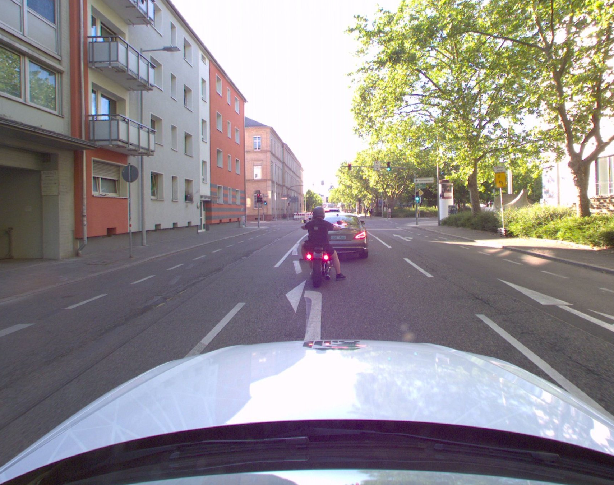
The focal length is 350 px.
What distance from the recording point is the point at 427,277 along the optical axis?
769 centimetres

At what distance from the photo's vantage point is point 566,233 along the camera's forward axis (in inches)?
496

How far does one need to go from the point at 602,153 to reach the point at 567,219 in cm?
285

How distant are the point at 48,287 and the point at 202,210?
16.1m

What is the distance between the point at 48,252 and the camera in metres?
11.7

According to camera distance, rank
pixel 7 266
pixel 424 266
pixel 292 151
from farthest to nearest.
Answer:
pixel 292 151 → pixel 7 266 → pixel 424 266

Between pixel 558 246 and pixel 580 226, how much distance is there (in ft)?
3.71

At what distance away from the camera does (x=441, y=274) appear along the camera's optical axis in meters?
8.08

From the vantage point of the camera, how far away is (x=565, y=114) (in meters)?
12.3

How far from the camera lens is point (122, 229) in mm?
14607

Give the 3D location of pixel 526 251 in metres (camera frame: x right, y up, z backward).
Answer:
(7.74, -0.29, -11.92)

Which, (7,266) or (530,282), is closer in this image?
(530,282)

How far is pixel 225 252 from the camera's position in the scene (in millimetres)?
13898

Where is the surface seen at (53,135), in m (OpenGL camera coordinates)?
(-7.08, 3.01, -9.98)

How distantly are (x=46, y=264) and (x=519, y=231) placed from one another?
18273mm

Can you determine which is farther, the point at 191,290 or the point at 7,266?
the point at 7,266

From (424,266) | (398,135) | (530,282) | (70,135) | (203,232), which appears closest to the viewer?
(530,282)

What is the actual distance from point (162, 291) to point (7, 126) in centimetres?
570

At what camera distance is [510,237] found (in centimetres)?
1608

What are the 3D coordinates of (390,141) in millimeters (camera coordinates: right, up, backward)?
(6341, 7518, -25247)

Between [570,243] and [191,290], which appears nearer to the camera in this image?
[191,290]

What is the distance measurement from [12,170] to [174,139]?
337 inches

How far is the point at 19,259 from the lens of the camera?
11.9m
